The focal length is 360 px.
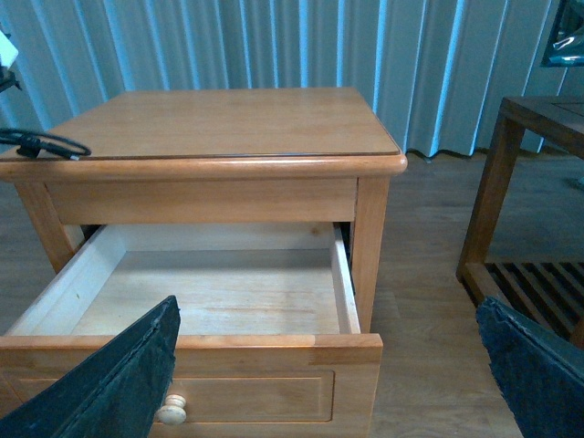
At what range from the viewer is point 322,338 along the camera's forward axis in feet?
0.971

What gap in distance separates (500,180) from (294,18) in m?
1.011

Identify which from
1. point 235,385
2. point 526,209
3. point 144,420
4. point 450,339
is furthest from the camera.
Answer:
point 526,209

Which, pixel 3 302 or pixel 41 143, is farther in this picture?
pixel 3 302

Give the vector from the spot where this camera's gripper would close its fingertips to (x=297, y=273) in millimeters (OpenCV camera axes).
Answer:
(-2, 50, 428)

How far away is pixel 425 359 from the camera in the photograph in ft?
2.428

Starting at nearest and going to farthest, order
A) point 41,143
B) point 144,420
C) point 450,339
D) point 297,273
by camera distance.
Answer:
point 144,420 → point 41,143 → point 297,273 → point 450,339

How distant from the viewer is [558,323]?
74.5cm

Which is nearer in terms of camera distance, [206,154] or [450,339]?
[206,154]

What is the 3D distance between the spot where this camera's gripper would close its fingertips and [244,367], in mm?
232

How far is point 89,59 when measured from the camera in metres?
1.408

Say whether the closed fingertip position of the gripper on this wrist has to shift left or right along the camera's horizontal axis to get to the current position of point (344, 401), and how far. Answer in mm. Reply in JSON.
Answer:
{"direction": "right", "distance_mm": 39}

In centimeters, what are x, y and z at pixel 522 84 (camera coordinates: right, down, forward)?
(92.6, -56.1, 145.0)

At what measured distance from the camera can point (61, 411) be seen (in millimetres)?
61

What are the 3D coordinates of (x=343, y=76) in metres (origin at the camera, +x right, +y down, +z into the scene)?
(0.210, -0.611, 1.500)

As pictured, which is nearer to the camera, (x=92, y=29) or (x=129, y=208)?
(x=129, y=208)

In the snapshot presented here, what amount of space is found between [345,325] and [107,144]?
0.355 m

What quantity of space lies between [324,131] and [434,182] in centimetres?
108.5

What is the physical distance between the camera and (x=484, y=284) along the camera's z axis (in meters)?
0.850

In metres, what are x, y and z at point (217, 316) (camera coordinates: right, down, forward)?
(-0.096, 0.118, 0.463)

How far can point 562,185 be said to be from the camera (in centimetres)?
140.5

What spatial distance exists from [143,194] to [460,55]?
146.5 cm

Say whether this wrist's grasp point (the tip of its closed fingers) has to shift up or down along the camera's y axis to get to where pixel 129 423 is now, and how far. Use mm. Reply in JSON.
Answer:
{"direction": "down", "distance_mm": 20}

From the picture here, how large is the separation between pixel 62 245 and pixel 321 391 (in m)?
0.381

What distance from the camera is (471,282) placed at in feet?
2.893

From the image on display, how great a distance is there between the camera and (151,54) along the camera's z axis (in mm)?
1435

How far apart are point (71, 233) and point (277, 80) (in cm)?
121.7
